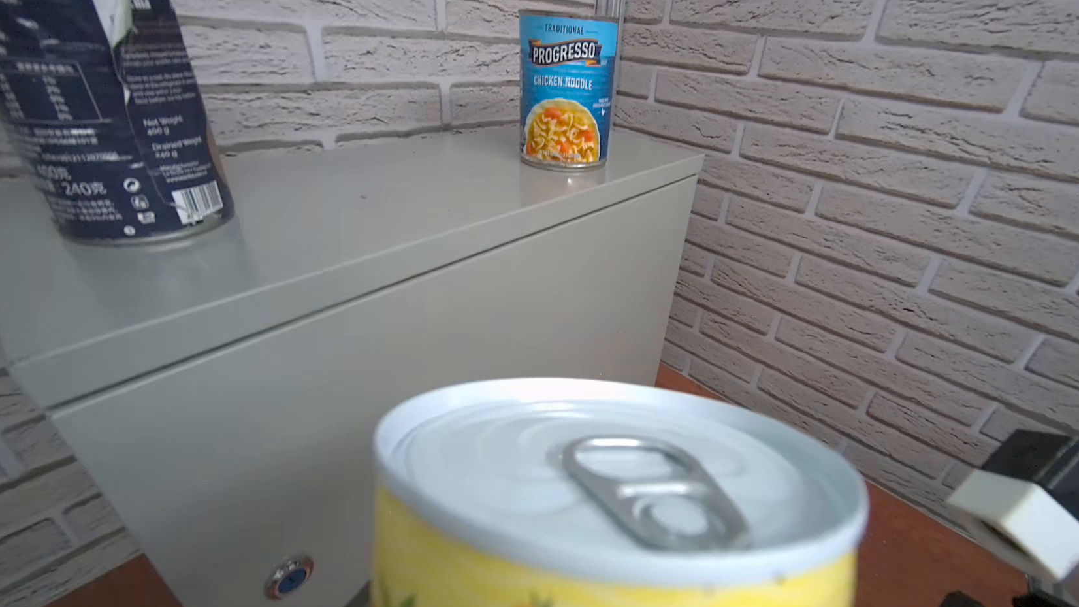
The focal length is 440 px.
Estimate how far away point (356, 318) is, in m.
0.242
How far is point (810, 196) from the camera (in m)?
0.576
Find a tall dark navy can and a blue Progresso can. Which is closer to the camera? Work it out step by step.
Tall dark navy can: pixel (78, 55), depth ≈ 18.2 cm
Blue Progresso can: pixel (565, 44), depth ≈ 35.2 cm
Compare the depths: 18.2 < 35.2
Closer to the camera: tall dark navy can
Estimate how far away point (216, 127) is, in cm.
39.2
